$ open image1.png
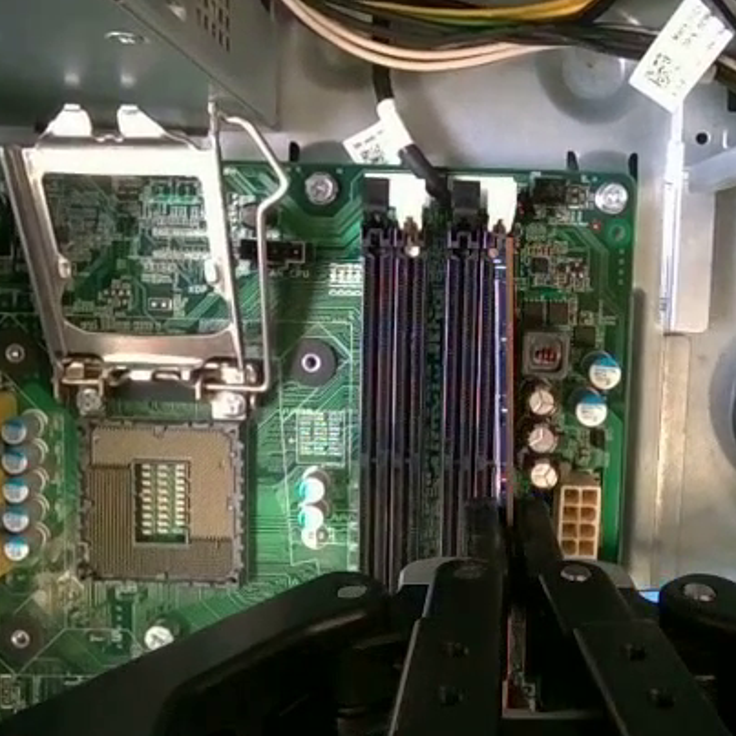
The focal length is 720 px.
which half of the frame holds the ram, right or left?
right

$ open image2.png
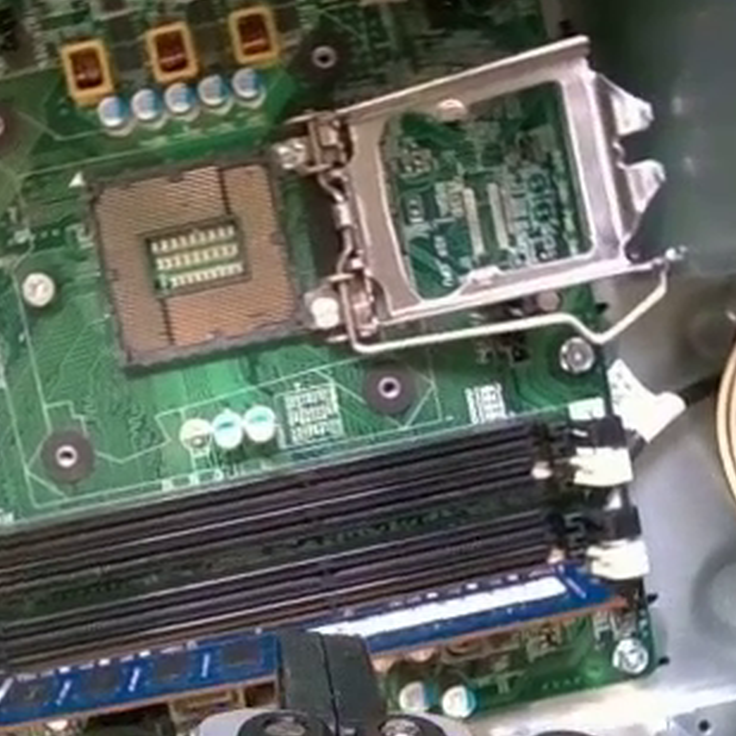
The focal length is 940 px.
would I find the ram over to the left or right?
left

